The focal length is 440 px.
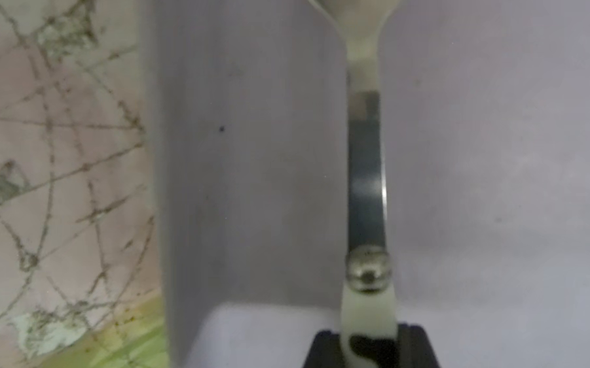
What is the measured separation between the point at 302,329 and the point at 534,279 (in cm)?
6.0

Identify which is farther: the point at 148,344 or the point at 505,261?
the point at 148,344

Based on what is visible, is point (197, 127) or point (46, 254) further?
point (46, 254)

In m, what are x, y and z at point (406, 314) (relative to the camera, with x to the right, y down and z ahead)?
(0.029, 0.031, 0.115)

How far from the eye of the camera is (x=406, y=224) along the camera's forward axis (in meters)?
0.103

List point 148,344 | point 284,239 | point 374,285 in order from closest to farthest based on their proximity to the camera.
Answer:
point 374,285 < point 284,239 < point 148,344

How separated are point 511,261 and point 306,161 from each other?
0.055m

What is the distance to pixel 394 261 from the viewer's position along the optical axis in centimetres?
10.8

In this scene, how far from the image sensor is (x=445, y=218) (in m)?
0.101

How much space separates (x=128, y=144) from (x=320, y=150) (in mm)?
43

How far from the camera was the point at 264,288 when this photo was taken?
0.117 metres

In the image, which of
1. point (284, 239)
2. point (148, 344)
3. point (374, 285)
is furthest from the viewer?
point (148, 344)

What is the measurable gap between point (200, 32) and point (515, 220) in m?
0.080

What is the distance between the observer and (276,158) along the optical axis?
9.9cm

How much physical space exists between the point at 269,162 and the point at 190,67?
2.5 centimetres

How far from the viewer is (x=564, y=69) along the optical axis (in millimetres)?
80

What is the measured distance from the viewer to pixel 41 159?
11.1 centimetres

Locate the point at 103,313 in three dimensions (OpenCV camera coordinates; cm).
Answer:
(-4.7, 3.0, 13.0)

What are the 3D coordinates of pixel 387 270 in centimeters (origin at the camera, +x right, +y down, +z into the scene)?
(1.8, 1.5, 8.6)

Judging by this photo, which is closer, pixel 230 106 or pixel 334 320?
pixel 230 106

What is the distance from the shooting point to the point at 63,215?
0.117 meters

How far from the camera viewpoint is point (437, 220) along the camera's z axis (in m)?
0.101
